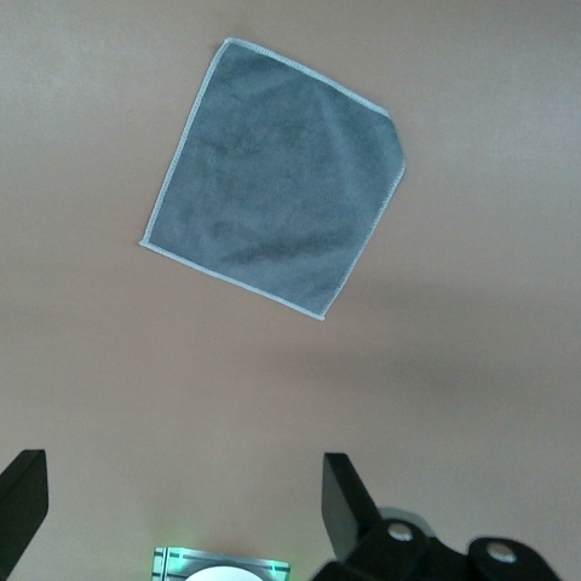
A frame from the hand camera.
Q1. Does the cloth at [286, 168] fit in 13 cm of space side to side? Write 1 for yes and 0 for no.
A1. 0

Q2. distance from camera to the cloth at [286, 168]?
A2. The depth is 51.2 cm.

